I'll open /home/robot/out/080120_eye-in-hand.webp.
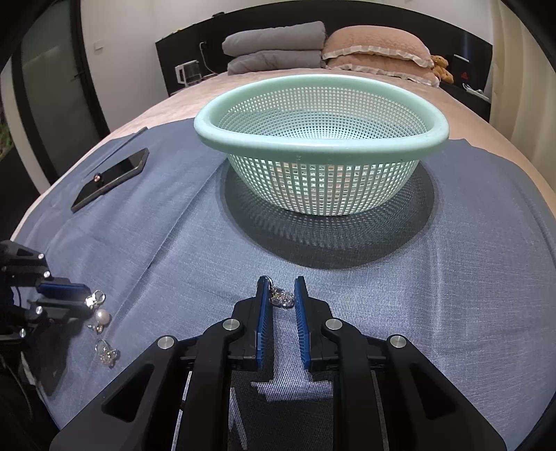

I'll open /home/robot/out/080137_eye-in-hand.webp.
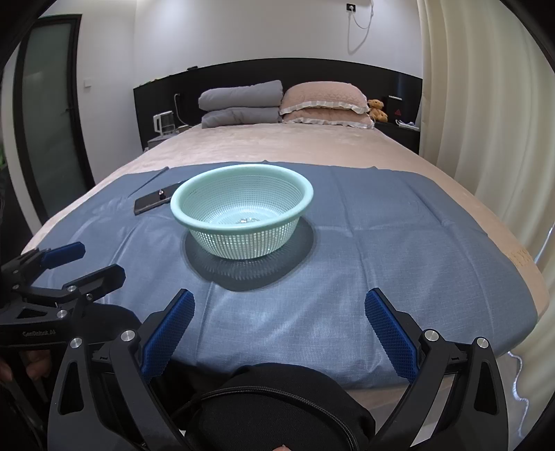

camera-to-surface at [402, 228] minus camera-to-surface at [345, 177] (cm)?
Something like -17.6 cm.
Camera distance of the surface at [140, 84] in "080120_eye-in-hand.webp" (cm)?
The camera is 135.5 cm from the surface at [140, 84] in "080120_eye-in-hand.webp".
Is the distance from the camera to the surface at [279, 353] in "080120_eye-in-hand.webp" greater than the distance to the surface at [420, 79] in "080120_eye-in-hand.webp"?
no
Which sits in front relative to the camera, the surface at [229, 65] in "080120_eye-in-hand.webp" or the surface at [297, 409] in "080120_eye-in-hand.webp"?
I'd say the surface at [297, 409] in "080120_eye-in-hand.webp".
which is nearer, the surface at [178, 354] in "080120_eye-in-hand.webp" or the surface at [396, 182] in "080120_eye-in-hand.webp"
Looks like the surface at [178, 354] in "080120_eye-in-hand.webp".
